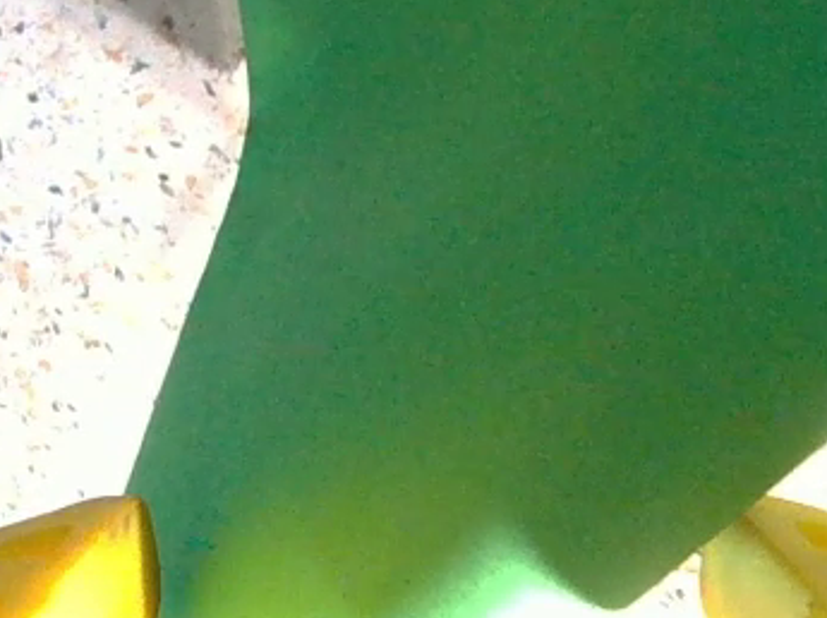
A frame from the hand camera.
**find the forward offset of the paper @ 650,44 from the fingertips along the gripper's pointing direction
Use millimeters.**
18 millimeters

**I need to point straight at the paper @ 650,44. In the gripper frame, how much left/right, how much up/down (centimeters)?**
right 2.1 centimeters and up 4.6 centimeters

